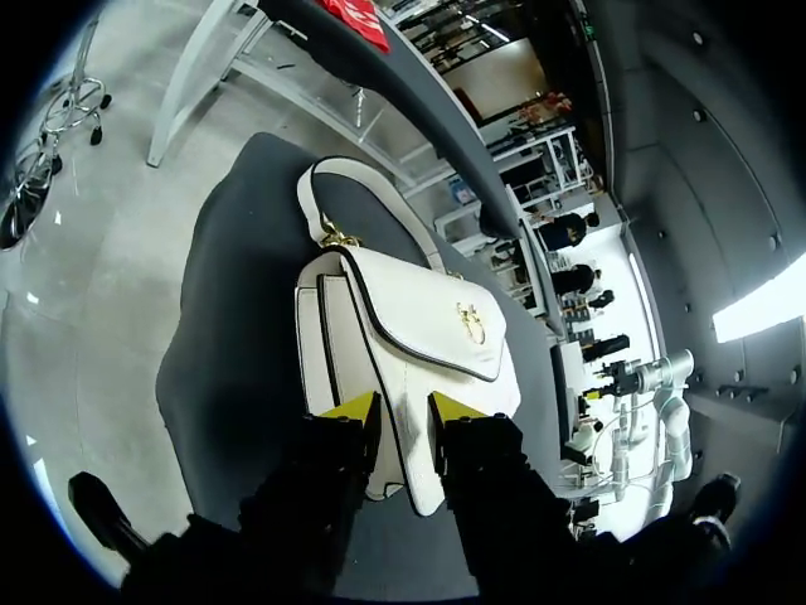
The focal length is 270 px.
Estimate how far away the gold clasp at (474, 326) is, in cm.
18.5
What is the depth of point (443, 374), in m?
0.142
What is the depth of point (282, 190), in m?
0.164
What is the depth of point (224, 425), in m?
0.096
